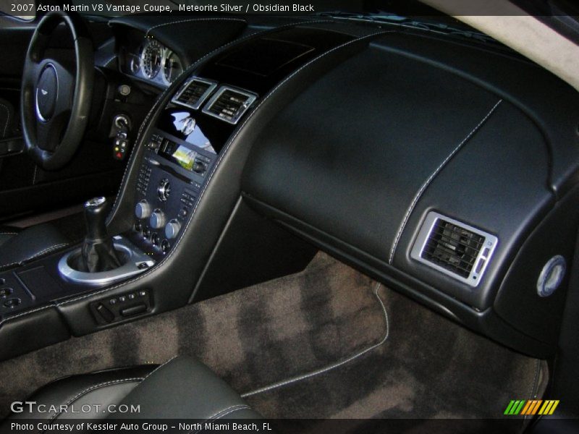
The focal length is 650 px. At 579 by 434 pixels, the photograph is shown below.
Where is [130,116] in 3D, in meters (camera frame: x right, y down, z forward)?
(-0.56, -0.36, 2.31)

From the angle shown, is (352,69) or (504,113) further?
(352,69)

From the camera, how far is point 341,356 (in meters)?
2.21

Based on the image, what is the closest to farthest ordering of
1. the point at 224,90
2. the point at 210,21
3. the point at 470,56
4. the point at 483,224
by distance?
the point at 483,224, the point at 470,56, the point at 224,90, the point at 210,21

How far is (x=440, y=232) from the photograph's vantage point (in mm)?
1320

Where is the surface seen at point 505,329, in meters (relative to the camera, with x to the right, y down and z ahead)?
(0.45, 0.24, 1.37)

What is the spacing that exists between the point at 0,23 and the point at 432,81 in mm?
2562

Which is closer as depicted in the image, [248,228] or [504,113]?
[504,113]

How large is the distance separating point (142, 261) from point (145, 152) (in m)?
0.37

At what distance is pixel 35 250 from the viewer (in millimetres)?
1976

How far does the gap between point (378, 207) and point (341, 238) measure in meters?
0.15

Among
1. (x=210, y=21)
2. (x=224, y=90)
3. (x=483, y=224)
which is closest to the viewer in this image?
(x=483, y=224)

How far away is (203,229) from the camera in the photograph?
1.80 meters

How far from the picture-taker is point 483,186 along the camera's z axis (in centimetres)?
128

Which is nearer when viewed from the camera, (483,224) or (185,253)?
(483,224)

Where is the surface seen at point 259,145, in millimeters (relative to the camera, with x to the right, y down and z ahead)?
(-81, -194, 1750)

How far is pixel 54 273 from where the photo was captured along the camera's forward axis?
1.79 metres

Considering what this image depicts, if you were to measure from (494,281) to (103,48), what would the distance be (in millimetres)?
2233

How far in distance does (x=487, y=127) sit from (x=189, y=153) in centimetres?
85

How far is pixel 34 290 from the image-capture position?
1698 mm

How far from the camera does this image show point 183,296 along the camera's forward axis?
184 cm

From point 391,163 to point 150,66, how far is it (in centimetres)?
139

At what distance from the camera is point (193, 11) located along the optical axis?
265cm
